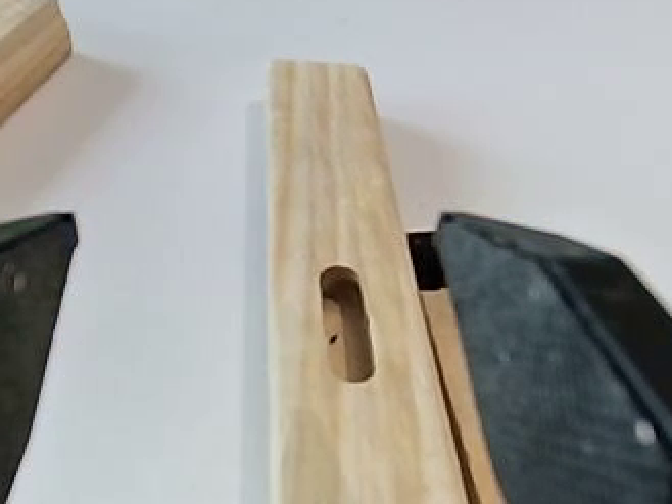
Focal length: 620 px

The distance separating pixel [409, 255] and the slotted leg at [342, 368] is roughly 3.6 centimeters.
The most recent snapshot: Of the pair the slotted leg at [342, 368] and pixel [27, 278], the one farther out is the slotted leg at [342, 368].
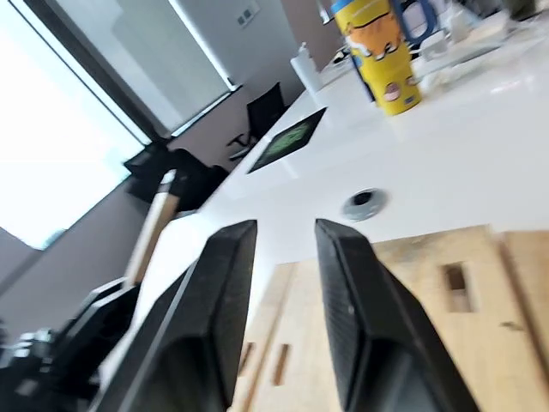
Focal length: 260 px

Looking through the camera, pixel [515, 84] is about 32.2 centimeters away.
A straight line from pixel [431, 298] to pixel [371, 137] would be 35.3 centimeters long.
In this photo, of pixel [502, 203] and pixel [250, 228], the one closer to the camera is pixel [250, 228].
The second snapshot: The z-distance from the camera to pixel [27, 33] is 144.3 centimeters.
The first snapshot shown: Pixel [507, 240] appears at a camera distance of 8.6 centimeters.
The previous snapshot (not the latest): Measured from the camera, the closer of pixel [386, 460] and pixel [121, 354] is pixel [386, 460].
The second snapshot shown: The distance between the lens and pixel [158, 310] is 6.1 centimeters.
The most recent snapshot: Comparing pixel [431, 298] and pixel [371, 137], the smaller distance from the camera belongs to pixel [431, 298].
